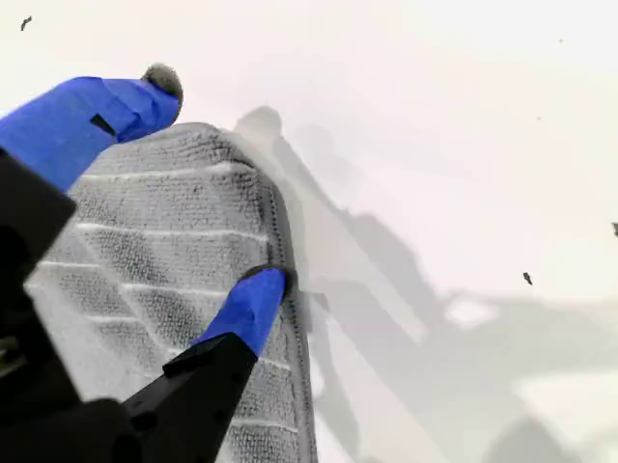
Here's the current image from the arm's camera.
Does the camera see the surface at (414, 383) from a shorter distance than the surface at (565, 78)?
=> No
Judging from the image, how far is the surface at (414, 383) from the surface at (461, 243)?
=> Approximately 5 cm
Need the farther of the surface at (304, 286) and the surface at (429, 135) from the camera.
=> The surface at (304, 286)
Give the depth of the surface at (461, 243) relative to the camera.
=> Approximately 12 cm
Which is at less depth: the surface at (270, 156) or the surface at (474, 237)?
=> The surface at (474, 237)
